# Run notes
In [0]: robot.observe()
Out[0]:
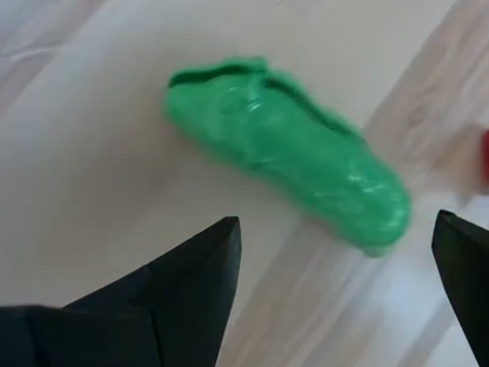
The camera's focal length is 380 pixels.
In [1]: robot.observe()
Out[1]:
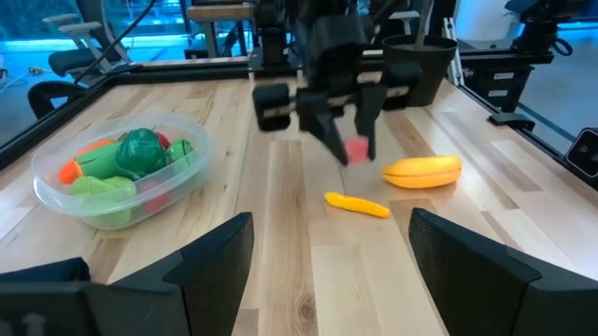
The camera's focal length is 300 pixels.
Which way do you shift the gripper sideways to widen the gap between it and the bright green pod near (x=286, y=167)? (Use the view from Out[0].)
right

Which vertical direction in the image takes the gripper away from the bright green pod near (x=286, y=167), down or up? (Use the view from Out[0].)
down

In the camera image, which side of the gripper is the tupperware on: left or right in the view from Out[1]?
left

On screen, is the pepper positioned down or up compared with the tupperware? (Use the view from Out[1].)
up

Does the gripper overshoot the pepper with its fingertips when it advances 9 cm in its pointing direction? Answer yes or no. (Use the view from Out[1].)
no

